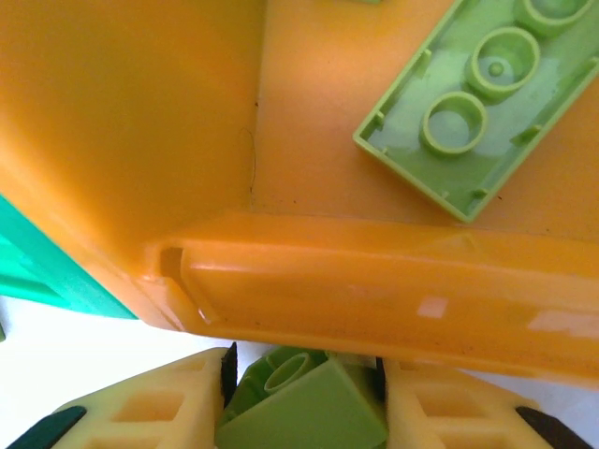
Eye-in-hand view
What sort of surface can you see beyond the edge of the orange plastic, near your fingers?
A plain white surface

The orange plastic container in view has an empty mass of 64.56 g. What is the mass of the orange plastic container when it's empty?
The orange container has an empty mass of 64.56 g.

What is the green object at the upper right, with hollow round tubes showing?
It is a toy building brick lying upside down.

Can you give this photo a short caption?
A gripper holds a green toy brick next to an orange container with another green brick inside.

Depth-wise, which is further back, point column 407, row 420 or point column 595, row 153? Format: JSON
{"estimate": "point column 595, row 153"}

